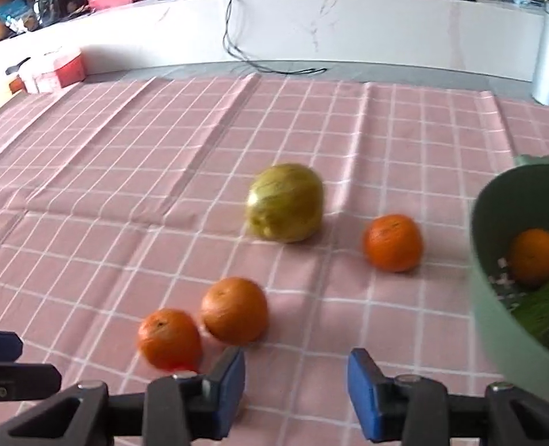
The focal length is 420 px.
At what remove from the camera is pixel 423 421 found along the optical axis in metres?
0.072

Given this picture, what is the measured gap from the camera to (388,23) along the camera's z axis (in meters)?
1.539

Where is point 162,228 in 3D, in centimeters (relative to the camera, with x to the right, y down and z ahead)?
(-10.4, 0.4, 39.4)

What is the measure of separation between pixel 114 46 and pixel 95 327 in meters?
1.892

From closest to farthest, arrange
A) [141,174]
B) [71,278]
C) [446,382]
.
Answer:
[446,382]
[71,278]
[141,174]

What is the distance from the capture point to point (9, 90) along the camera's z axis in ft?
6.081

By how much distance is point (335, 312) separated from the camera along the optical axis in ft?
1.004

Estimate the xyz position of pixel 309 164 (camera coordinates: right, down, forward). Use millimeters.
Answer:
(36, -61, 447)

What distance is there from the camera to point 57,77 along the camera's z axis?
70.33 inches

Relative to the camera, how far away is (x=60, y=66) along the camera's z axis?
5.860 feet

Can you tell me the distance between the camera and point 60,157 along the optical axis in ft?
1.734

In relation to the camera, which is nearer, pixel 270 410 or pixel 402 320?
pixel 270 410

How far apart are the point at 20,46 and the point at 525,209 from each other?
246.5 centimetres

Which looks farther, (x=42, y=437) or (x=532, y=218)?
(x=532, y=218)

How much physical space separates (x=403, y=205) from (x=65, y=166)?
410 mm

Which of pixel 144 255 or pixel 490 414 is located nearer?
pixel 490 414

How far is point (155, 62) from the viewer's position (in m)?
1.865

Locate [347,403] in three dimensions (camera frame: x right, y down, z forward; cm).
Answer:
(4.5, 11.3, 25.1)

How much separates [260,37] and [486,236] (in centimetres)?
163.8

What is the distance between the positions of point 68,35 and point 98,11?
193 mm

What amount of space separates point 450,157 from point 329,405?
30.4 cm

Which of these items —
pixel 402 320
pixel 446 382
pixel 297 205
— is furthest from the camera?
pixel 297 205

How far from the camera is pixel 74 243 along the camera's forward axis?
0.394m
